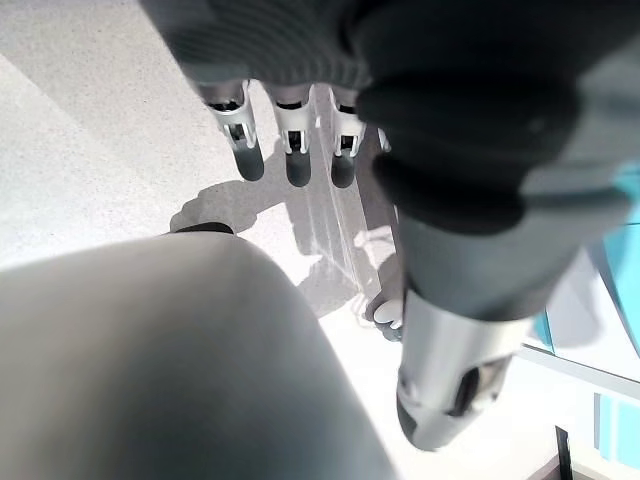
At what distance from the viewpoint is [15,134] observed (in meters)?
0.51

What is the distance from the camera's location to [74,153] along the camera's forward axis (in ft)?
1.78

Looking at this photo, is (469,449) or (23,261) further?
(469,449)

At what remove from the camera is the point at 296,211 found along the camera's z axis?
0.68 m

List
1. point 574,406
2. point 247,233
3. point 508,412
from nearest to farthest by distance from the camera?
point 574,406
point 247,233
point 508,412

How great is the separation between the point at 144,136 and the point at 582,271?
70.5 cm

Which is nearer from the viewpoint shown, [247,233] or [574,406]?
[574,406]

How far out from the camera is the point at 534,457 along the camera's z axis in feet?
3.26

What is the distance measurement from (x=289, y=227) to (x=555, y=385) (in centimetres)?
54.0

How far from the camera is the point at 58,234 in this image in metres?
0.54

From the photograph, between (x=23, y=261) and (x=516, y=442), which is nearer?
(x=23, y=261)

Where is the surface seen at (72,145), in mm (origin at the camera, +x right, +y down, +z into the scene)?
(-418, -203, 539)

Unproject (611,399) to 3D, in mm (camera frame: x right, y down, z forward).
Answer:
(396, 183, 407)

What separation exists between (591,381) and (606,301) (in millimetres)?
160

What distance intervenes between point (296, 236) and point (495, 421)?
0.82 meters

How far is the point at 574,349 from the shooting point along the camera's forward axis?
38.7 cm

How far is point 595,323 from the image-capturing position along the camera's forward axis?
0.35 meters

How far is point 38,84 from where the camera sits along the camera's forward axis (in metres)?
0.52

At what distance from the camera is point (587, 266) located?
344 millimetres

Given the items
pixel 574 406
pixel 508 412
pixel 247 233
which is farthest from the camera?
pixel 508 412

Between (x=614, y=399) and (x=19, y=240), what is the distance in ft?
3.01

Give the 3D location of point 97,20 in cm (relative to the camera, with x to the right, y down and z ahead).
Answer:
(-37.6, -42.0, 54.0)

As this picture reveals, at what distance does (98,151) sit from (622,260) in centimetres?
76.4
